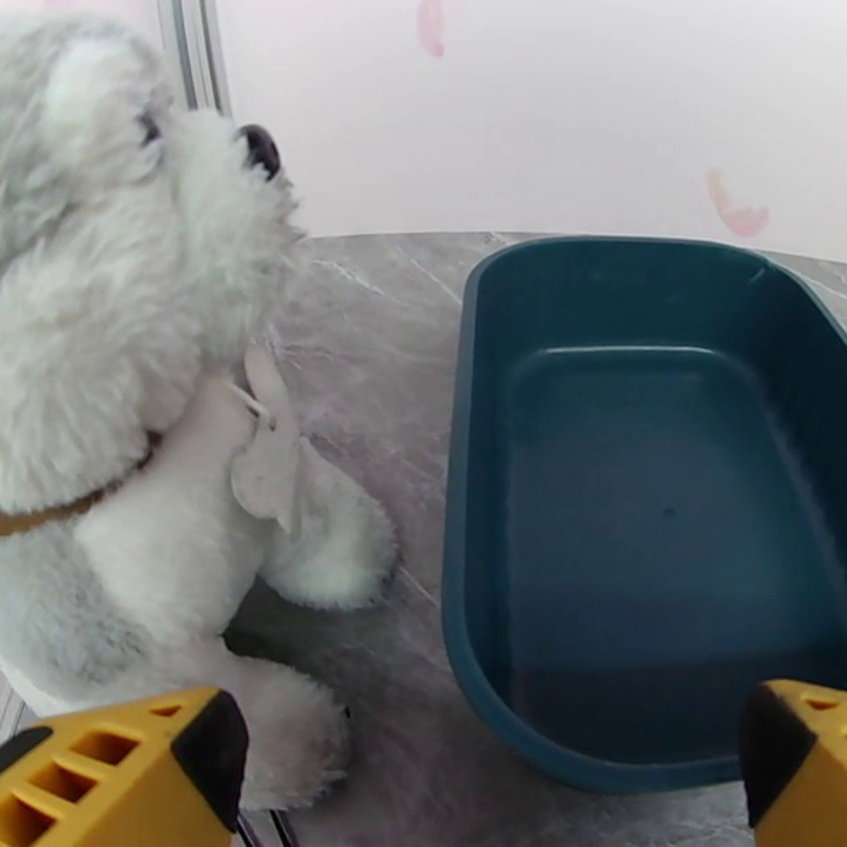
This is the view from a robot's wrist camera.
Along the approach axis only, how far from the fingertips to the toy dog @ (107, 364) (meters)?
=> 0.019m
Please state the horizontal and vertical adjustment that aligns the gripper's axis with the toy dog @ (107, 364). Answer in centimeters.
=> 6.6cm left / 5.8cm up
